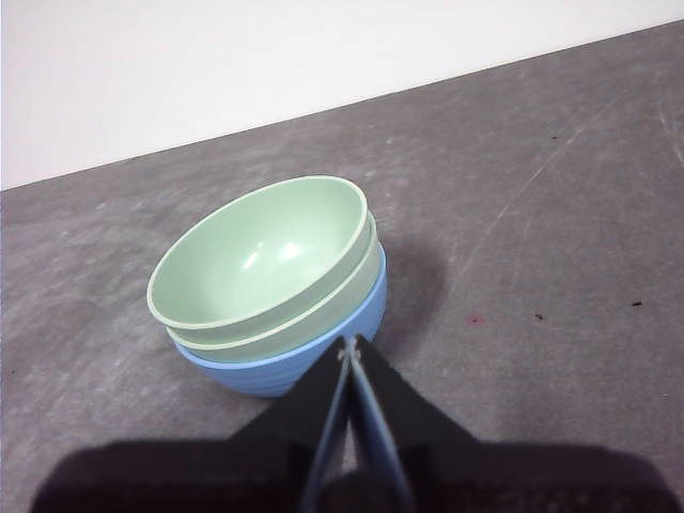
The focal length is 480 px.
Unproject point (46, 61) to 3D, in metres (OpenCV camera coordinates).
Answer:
(-0.484, -0.308, 0.767)

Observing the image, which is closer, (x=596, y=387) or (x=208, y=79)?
(x=596, y=387)

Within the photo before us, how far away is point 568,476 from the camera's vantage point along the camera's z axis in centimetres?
5.4

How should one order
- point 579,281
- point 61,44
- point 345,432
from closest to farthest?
point 345,432
point 579,281
point 61,44

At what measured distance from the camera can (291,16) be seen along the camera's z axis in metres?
0.684

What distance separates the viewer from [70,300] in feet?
1.558

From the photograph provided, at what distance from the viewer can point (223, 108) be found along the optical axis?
77.6 cm

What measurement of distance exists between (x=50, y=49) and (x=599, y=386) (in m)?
0.877

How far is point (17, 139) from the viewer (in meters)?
0.855

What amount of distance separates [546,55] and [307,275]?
0.535 m

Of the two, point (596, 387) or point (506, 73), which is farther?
point (506, 73)

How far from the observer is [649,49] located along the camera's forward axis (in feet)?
1.899

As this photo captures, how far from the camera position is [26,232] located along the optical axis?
682mm

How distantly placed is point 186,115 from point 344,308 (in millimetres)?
655

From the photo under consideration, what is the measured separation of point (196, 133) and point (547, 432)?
0.736m

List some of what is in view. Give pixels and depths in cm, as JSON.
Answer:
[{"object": "top green bowl", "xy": [262, 255], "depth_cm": 34.7}, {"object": "blue bowl", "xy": [280, 370], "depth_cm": 24.8}]

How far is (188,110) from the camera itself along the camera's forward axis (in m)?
0.786

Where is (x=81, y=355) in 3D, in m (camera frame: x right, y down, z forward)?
(-0.216, 0.081, 0.390)
